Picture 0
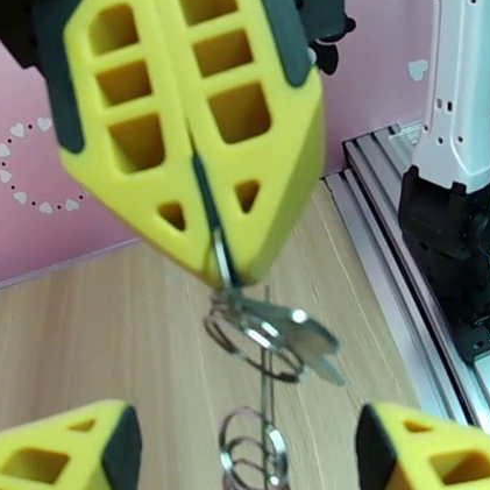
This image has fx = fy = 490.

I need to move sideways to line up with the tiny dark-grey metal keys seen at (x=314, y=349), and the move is 1.1 centimetres to the right.
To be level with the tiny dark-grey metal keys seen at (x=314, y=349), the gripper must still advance 0.7 centimetres.
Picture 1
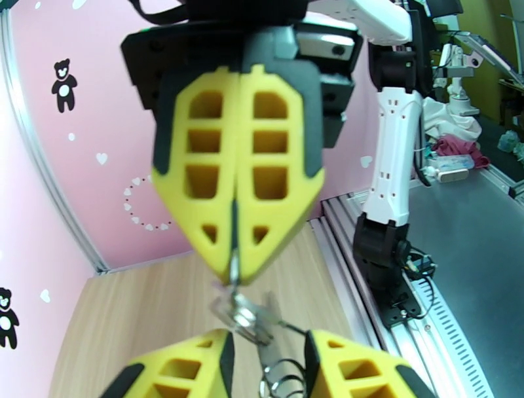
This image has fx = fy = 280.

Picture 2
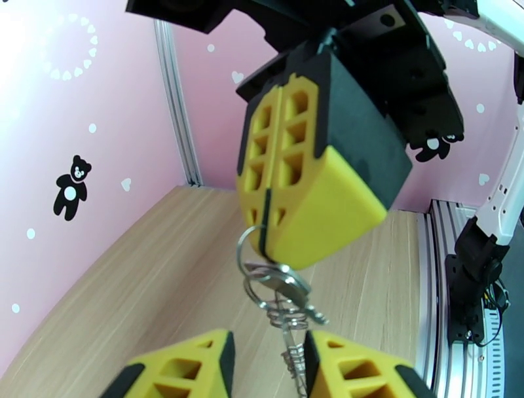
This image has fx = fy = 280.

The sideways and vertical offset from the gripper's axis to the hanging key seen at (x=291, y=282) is 0.5 centimetres to the right and 2.4 centimetres up.
